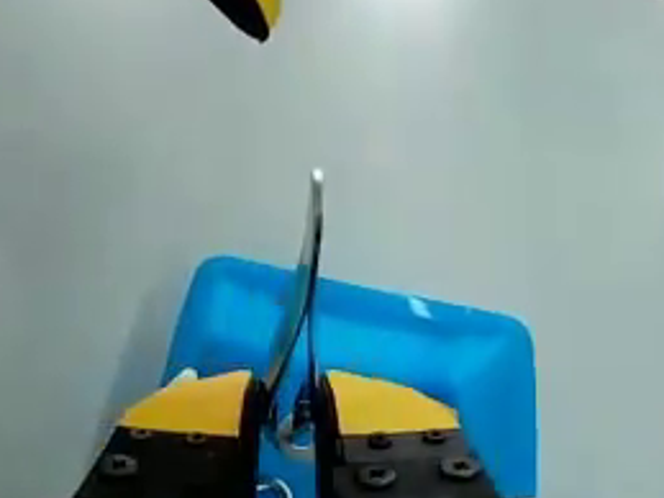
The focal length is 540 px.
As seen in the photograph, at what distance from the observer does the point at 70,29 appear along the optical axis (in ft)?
0.977

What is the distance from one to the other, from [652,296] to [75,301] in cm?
30.9

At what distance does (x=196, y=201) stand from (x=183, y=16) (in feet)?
0.521

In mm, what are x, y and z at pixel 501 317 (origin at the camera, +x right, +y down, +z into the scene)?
(61, 26, 191)

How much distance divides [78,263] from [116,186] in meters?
0.046

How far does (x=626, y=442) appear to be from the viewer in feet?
0.757

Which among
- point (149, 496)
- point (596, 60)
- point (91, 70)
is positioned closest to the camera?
point (149, 496)

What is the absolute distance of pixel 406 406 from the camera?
10.1 cm

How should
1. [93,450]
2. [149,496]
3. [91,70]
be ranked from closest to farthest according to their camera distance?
[149,496], [93,450], [91,70]

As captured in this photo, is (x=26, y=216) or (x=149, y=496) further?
(x=26, y=216)

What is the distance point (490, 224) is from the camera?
0.291 meters

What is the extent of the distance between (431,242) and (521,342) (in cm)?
9.6

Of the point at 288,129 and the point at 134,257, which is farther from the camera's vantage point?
the point at 288,129

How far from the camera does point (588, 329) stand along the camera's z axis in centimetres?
26.5

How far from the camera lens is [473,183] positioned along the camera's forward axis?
30.6 centimetres

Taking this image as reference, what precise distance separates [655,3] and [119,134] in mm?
715

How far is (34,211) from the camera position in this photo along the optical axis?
0.225 metres

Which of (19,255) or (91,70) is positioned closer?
(19,255)

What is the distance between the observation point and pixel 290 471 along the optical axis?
7.59 inches

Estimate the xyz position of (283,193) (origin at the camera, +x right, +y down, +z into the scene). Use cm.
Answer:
(-2.4, -2.7, 26.9)

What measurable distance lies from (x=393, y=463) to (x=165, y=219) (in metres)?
0.188

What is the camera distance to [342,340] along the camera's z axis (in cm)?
20.3

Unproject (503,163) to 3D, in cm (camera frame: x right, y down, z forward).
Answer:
(10.7, -5.0, 32.3)
